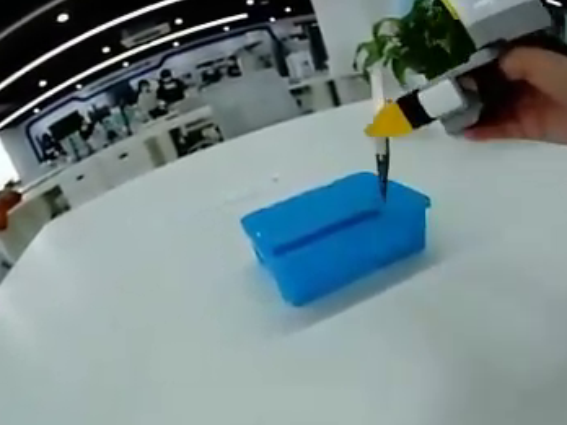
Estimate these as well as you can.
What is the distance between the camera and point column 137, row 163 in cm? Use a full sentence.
The distance from the camera to point column 137, row 163 is 254.6 cm.
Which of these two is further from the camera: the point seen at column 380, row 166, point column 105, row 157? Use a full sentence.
Depth comparison of the point seen at column 380, row 166 and point column 105, row 157: the farther is point column 105, row 157.
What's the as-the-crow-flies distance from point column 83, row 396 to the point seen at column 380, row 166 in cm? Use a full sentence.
Measured in 3D, the distance from point column 83, row 396 to the point seen at column 380, row 166 is 34.7 cm.
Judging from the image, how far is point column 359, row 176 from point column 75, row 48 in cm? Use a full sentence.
A string stretched from point column 359, row 176 to point column 75, row 48 would measure 566.7 cm.
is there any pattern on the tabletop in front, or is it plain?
it's plain white with no real pattern on it.
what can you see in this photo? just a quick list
blue box, white table, hand holding a gripper device, green plant, people in the background, ceiling lights
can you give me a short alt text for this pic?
a handheld gripper with a yellow part reaches down to a blue plastic box on a white table in a bright, open room.
